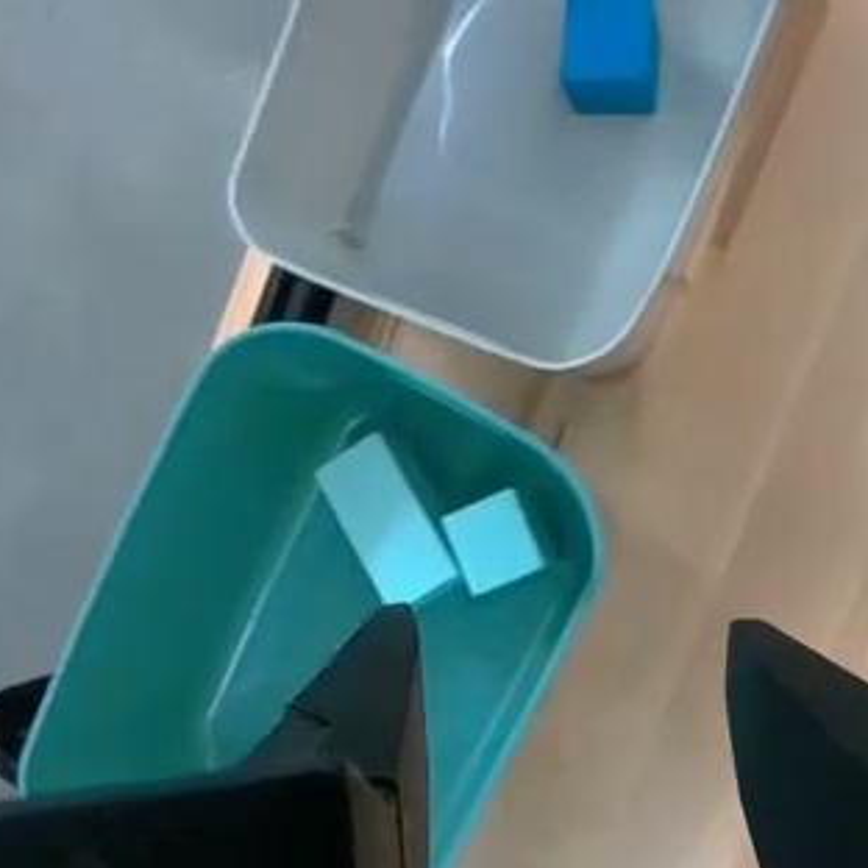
The width across the teal block @ (493, 543) works out to 1 in.
Along the camera's viewing axis, the teal block @ (493, 543) is 12 in out.
